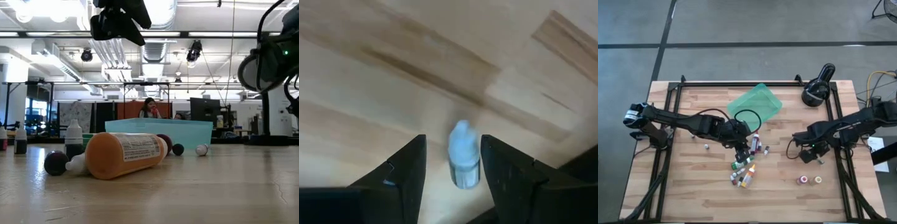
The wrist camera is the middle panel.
| the small pale bottle near (463,155) z distance from camera | 12cm |
| camera range to the point at (483,77) | 10cm |
| the point at (497,175) camera depth | 9cm |
| the point at (408,18) depth estimate | 7cm |
| measured depth of the point at (385,78) | 9cm |
